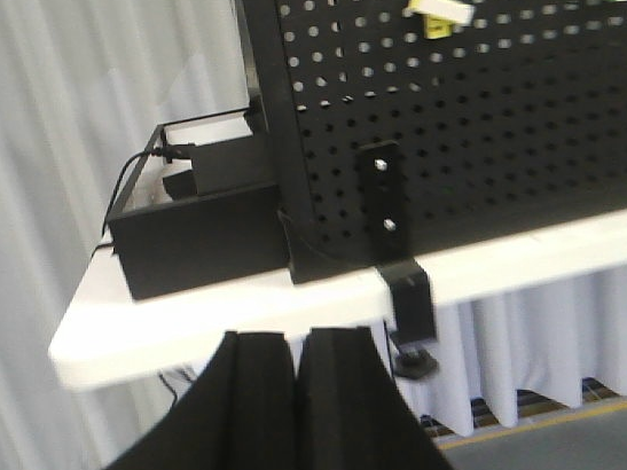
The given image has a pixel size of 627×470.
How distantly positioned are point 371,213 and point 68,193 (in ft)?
2.907

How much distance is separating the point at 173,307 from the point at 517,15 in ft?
1.044

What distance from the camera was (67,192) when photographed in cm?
111.4

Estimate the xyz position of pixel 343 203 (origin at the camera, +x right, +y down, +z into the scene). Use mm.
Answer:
(21, -23, 404)

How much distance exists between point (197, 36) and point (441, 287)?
797mm

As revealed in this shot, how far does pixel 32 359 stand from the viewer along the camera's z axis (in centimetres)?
120.8

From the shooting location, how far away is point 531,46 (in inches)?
15.08

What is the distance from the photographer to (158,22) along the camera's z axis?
1.009 metres

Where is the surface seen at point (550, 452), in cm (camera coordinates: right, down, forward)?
(54.2, 49.7, 132.1)

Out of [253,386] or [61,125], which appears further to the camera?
[61,125]

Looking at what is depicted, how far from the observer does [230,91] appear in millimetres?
1068

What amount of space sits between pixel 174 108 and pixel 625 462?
47.90 inches

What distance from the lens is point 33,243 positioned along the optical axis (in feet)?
3.569

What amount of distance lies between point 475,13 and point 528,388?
127.7 centimetres

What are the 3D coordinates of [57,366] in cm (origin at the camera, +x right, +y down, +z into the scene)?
(-17.7, 9.1, 38.9)

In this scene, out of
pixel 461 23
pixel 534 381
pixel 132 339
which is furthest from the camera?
pixel 534 381

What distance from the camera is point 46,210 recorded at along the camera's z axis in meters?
1.101

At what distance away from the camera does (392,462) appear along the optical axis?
77 millimetres

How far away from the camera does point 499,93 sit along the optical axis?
0.392 metres

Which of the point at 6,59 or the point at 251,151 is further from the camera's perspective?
the point at 6,59

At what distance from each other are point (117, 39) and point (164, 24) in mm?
91

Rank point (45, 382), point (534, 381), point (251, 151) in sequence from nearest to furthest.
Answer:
point (251, 151), point (45, 382), point (534, 381)
